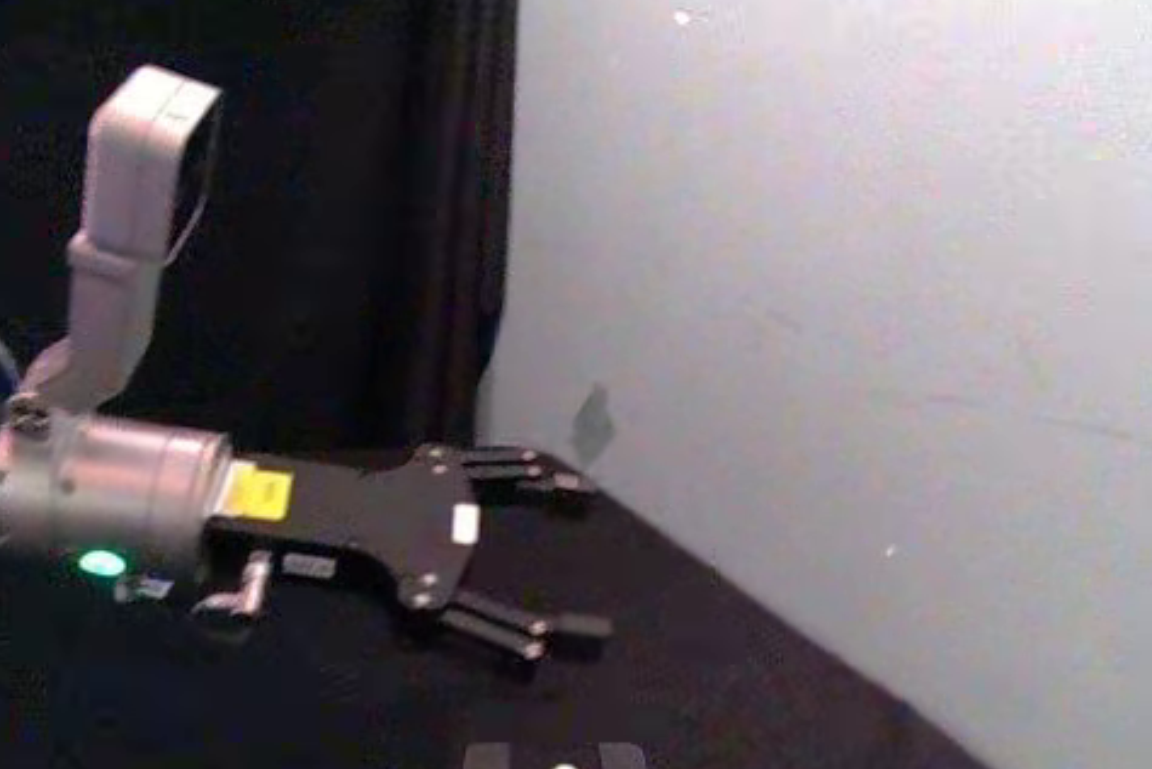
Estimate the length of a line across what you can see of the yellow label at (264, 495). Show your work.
True span ≈ 2.3 cm
Endpoints: (228, 486), (289, 502)
Span in pixels = √((289 − 228)² + (502 − 486)²) = 63 px
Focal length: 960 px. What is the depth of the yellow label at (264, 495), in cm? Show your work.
Distance = focal length × true span / span in pixels = 960 × 2.3 / 63 = 35.0 cm
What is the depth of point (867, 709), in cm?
51.6
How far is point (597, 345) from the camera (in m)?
0.822
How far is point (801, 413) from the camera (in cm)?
60.2
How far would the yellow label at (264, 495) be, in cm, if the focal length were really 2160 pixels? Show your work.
Distance = focal length × true span / span in pixels = 2160 × 2.3 / 63 = 78.9 cm
